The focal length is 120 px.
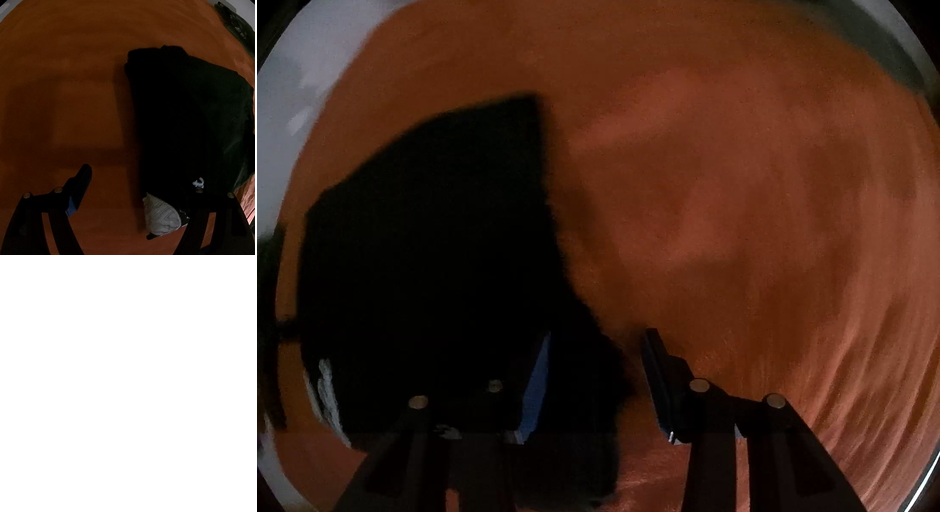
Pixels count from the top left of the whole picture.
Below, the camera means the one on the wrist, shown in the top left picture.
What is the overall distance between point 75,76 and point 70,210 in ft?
0.581

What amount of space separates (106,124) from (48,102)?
0.327 feet

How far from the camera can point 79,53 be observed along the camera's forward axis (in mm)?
168

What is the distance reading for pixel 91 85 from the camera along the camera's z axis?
170 millimetres

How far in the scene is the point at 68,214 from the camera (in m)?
0.060

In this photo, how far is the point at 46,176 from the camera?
0.147 m

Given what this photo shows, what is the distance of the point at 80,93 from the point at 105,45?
0.330ft

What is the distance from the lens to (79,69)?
16.7 centimetres

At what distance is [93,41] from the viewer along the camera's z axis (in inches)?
6.84

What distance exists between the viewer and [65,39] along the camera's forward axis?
0.162m

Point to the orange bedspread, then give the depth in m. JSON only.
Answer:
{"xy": [61, 58], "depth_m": 0.161}

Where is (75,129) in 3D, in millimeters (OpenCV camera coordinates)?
(-75, 3, 162)

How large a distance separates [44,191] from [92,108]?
15.7 centimetres

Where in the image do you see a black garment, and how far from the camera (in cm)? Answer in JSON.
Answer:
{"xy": [188, 117], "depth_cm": 14.3}

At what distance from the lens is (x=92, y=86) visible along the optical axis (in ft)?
0.557

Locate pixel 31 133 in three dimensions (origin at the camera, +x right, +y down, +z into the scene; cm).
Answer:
(-15.1, 0.8, 14.6)
